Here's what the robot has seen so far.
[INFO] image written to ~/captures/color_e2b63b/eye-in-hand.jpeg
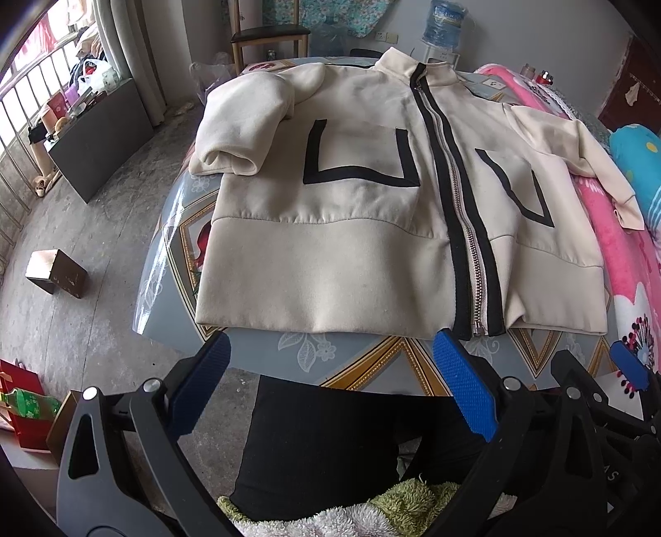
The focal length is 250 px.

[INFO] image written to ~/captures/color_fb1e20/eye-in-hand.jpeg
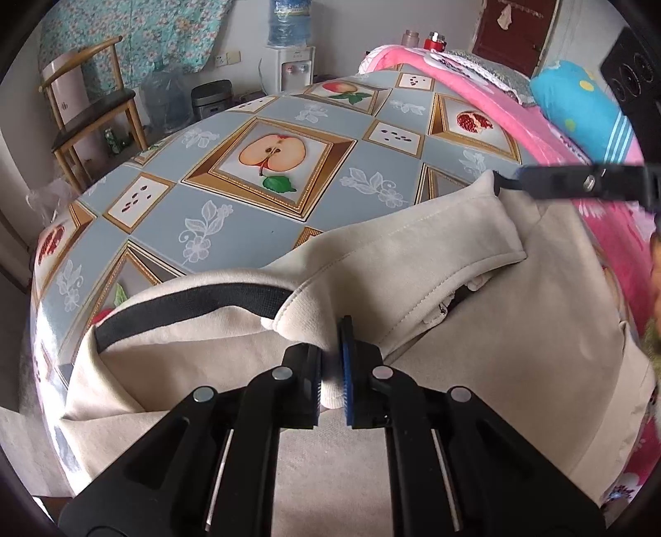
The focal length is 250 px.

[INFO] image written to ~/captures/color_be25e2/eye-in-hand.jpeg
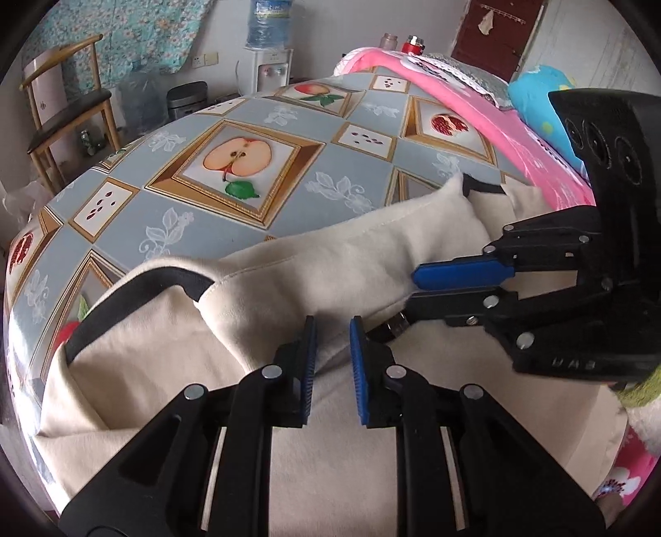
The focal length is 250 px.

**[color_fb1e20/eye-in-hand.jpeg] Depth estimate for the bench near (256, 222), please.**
18.2 cm

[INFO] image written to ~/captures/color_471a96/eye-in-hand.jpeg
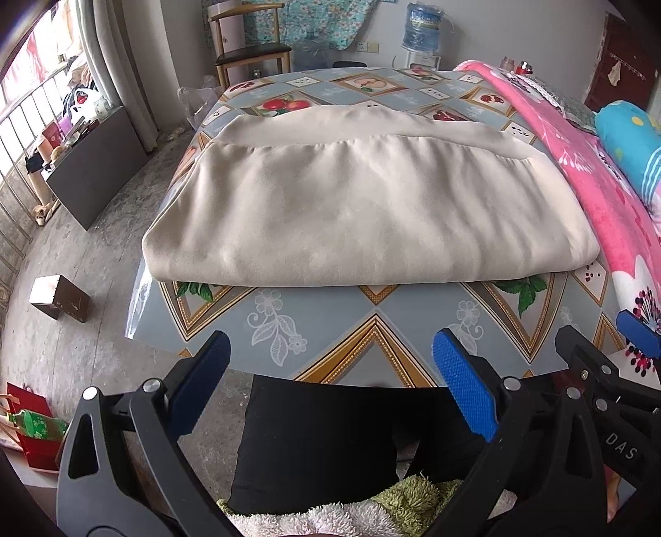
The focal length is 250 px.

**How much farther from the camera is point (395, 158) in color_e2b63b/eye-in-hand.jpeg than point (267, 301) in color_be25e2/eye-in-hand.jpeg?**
14.8 cm

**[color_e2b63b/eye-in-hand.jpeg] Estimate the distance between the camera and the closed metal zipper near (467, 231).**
21.0 cm

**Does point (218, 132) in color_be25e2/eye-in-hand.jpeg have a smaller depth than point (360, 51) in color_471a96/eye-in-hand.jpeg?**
yes

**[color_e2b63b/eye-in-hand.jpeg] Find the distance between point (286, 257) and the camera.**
19.2 cm

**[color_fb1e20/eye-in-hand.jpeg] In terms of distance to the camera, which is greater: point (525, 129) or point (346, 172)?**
point (525, 129)

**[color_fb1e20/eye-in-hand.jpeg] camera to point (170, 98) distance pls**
96.1 cm

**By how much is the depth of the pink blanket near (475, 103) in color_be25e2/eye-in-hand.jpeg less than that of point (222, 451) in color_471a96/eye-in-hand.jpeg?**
9.4 cm

